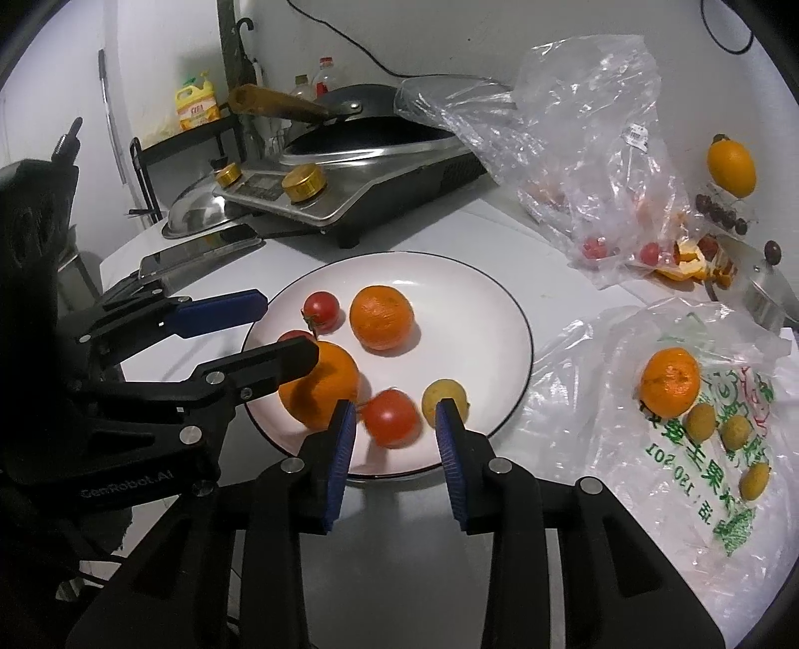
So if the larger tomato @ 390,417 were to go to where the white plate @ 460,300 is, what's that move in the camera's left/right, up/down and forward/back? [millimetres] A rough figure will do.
right 49 millimeters, then up 61 millimeters, then forward 75 millimeters

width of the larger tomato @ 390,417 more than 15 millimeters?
yes

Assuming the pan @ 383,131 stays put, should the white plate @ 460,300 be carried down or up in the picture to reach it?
up

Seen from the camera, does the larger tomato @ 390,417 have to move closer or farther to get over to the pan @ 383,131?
farther

